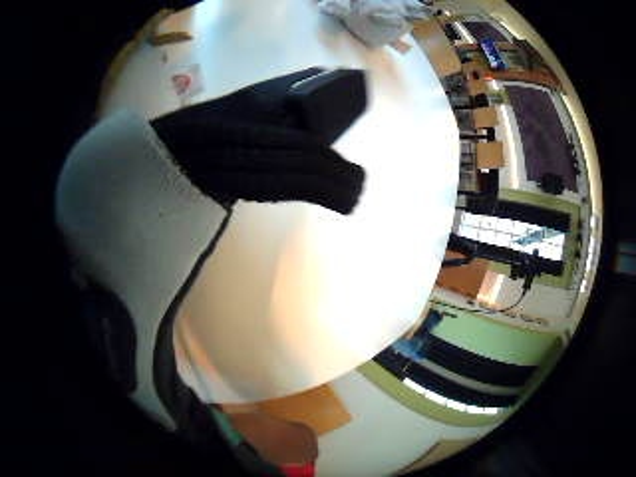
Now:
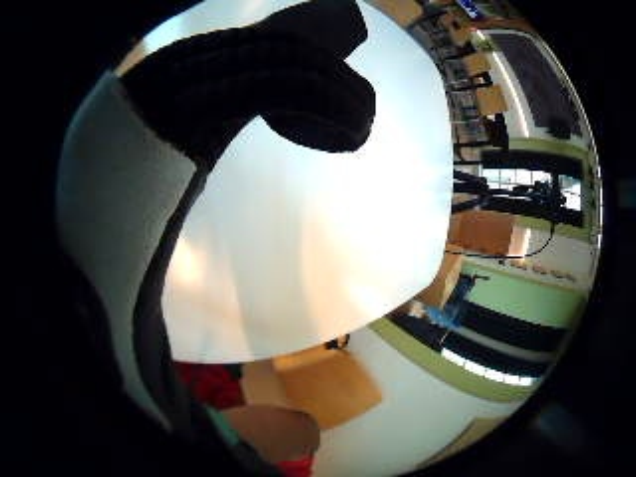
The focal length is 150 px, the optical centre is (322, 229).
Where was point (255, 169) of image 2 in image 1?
[341, 266]
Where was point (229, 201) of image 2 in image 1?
[313, 294]
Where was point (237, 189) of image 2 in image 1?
[323, 284]
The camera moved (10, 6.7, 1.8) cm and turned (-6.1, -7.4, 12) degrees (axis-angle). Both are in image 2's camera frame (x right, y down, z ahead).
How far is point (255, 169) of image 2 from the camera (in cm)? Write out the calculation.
In image 1: (341, 266)
Lens distortion: too large to triangulate
Depth ~ 12.0 cm
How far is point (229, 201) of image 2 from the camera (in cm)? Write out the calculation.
In image 1: (313, 294)
Lens distortion: too large to triangulate
Depth ~ 11.5 cm
